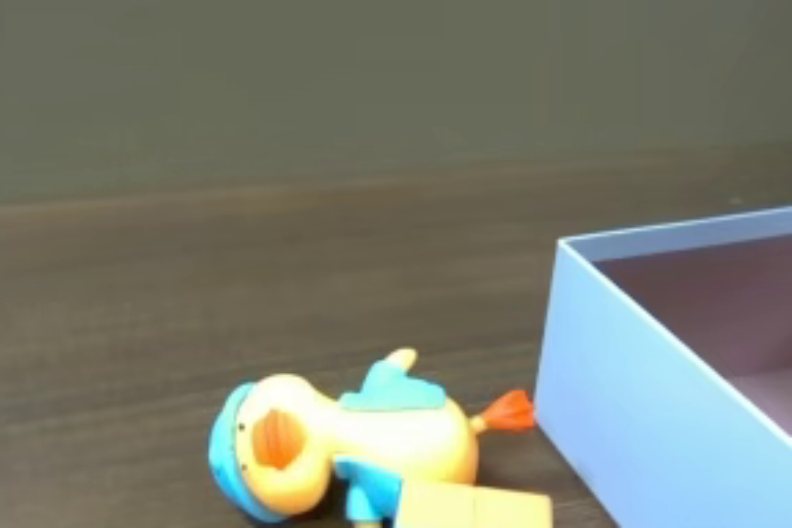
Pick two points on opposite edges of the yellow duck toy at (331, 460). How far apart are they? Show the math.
Actual size: about 12.2 cm
Opposite edges: (219, 483), (532, 420)
Size in the image = sqrt((532 - 219)^2 + (483 - 420)^2) = 319 px
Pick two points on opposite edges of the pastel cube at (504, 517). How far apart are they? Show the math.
Actual size: about 2.4 cm
Opposite edges: (474, 514), (551, 522)
Size in the image = sqrt((551 - 474)^2 + (522 - 514)^2) = 77 px
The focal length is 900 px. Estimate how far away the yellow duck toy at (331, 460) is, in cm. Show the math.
Distance from the camera = focal length * actual size / size in the image = 900 * 12.2 / 319 = 34.4 cm
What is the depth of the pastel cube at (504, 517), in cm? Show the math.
Distance from the camera = focal length * actual size / size in the image = 900 * 2.4 / 77 = 28.1 cm
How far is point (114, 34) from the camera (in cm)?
56.5
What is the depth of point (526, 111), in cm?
66.5
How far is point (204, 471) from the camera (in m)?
0.371
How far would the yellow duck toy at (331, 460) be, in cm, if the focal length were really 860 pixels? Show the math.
Distance from the camera = focal length * actual size / size in the image = 860 * 12.2 / 319 = 32.9 cm
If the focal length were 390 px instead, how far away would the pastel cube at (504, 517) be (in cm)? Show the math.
Distance from the camera = focal length * actual size / size in the image = 390 * 2.4 / 77 = 12.2 cm
